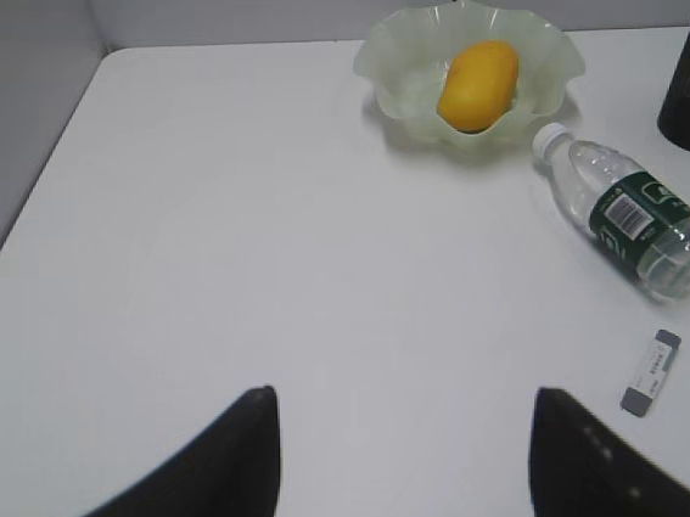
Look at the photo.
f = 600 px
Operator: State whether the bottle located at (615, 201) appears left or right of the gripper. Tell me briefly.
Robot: Should be right.
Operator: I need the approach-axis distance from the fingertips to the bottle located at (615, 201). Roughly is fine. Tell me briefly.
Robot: Around 33 cm forward.
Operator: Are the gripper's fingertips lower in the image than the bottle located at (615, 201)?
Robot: Yes.
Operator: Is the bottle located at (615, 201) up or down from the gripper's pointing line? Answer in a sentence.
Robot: It's down.
